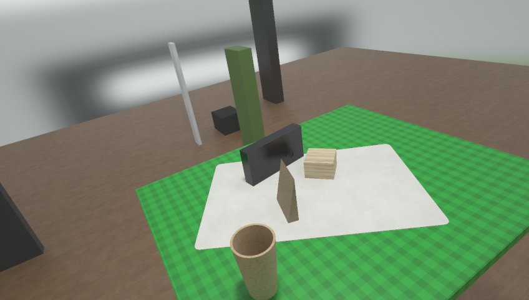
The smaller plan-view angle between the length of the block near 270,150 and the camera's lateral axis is 40°.
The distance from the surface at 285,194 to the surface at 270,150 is 17.5 cm.
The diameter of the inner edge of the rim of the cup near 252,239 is 6.9 cm.
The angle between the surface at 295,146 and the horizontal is 90°.
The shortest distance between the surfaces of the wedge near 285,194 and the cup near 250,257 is 14.1 cm.
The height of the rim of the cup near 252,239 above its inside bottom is 11.4 cm.
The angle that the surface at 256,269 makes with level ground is 85°.
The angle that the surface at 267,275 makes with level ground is 84°.
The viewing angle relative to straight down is 62°.
